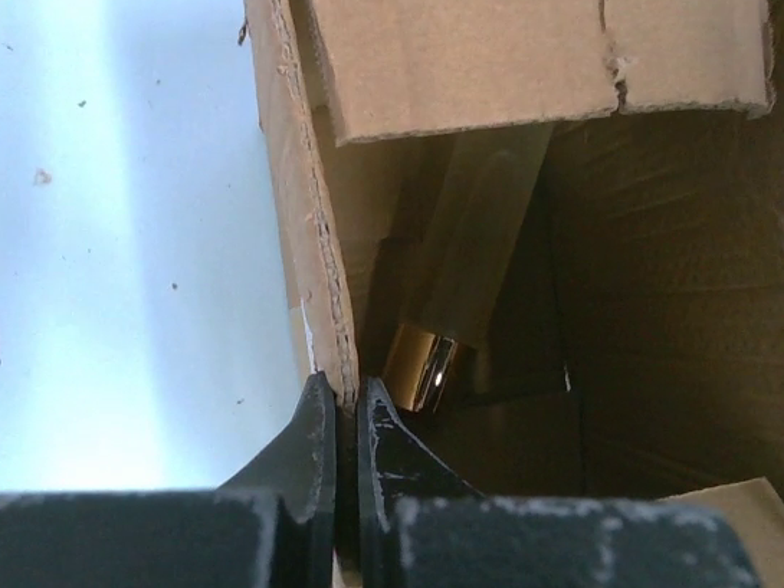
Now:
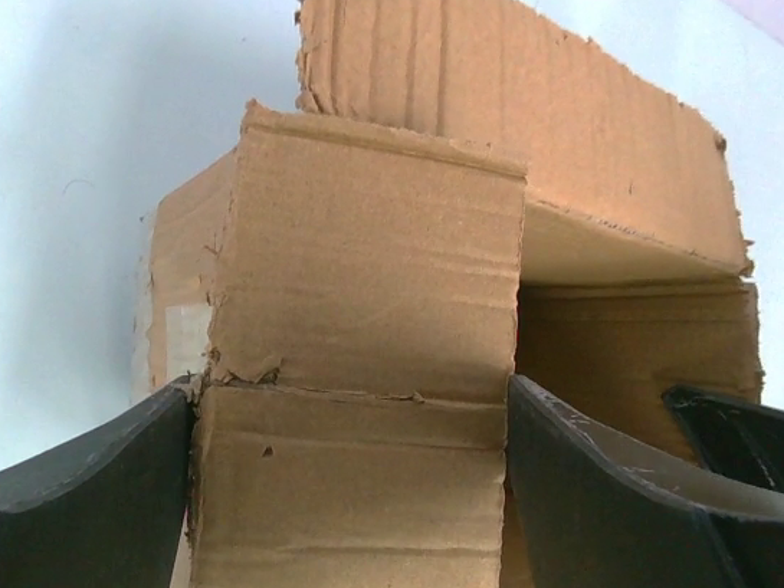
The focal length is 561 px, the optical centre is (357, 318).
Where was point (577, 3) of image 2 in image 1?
out of view
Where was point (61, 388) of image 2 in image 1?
out of view
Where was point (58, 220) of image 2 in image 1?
out of view
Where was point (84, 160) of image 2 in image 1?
out of view
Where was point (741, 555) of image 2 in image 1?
on the gripper
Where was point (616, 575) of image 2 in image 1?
on the gripper
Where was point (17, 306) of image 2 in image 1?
out of view
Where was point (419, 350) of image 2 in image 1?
out of view
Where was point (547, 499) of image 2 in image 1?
on the gripper
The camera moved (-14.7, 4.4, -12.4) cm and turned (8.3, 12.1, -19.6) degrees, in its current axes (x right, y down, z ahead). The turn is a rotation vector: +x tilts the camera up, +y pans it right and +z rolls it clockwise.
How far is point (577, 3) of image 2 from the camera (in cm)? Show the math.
Match in image 1: out of view, so can't triangulate
Depth by eye ≈ 46.3 cm
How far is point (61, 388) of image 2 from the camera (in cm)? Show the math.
Match in image 1: out of view, so can't triangulate
Depth by eye ≈ 30.8 cm
